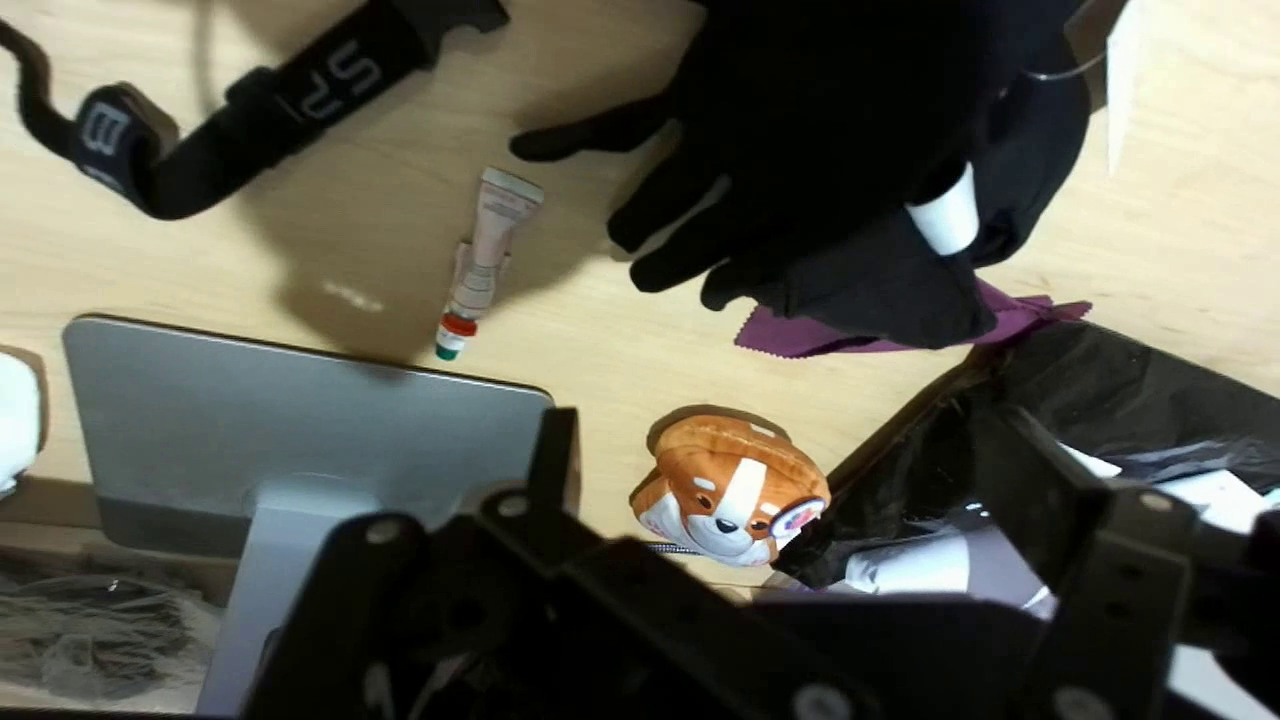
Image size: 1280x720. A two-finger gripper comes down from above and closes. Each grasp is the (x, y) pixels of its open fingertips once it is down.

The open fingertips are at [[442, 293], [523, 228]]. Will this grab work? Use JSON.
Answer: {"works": false, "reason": "too_narrow"}

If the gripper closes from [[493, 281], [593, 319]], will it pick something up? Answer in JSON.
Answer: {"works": false, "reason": "finger_hits_object"}

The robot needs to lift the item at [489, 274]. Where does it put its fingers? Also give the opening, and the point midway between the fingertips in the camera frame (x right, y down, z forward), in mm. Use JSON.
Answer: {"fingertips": [[445, 240], [524, 265]], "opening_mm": 38, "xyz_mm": [-75, -51, 344]}

